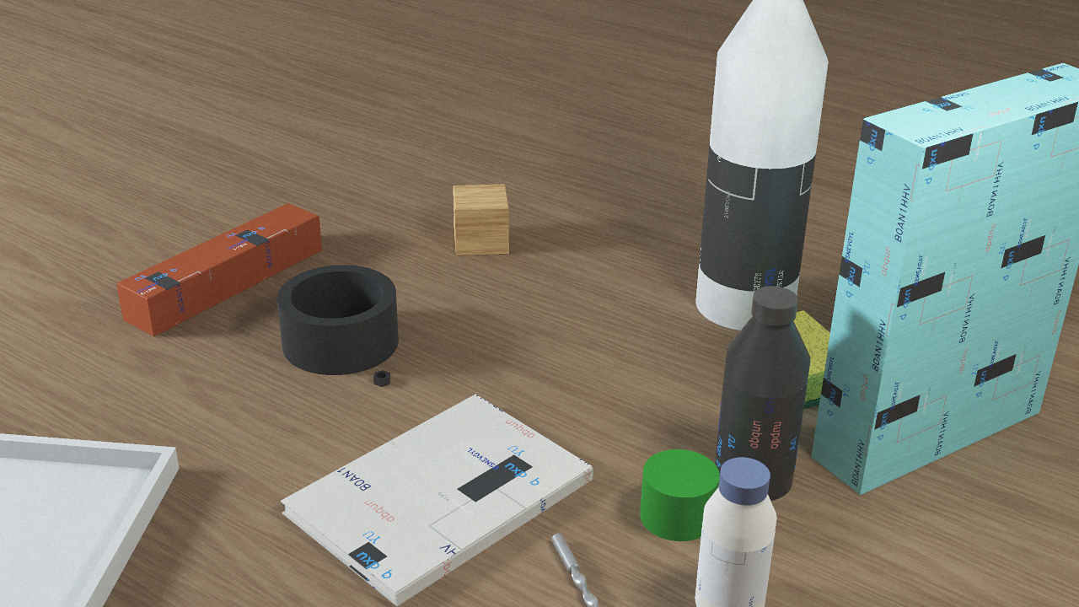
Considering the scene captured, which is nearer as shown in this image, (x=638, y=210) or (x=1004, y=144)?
(x=1004, y=144)

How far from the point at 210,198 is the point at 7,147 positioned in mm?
277

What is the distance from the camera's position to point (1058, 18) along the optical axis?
1.831 m

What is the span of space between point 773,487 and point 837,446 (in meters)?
0.060

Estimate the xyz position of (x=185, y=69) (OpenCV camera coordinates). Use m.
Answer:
(-0.446, -0.295, 1.625)

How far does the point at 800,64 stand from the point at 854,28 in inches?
33.25

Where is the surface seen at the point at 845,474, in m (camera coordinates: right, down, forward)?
(0.223, 0.124, 0.937)

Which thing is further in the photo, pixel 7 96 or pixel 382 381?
pixel 7 96

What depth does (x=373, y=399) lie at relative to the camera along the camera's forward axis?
1.025 meters

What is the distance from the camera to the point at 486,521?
2.902ft

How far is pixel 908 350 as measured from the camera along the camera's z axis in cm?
87.8

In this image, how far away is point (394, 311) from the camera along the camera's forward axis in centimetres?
106.7

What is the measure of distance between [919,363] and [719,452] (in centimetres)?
15.3

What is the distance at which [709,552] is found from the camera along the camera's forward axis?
2.624 feet

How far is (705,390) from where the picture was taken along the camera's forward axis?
1040 millimetres

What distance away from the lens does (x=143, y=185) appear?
4.409 feet
